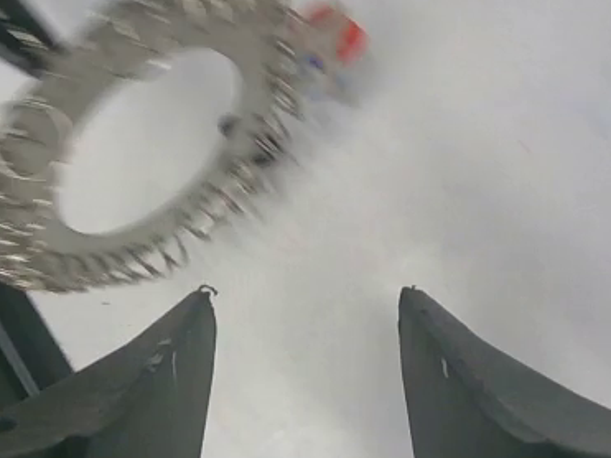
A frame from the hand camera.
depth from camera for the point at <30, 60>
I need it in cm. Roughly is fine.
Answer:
17
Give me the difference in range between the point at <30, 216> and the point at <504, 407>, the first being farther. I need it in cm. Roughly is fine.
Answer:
12
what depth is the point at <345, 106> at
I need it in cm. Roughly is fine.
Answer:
34
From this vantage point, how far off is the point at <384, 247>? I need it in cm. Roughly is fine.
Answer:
33
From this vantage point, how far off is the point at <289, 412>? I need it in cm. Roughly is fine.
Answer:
33
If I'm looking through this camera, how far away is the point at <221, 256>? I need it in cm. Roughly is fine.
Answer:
35
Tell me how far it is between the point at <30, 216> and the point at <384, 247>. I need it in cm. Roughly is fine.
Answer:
18
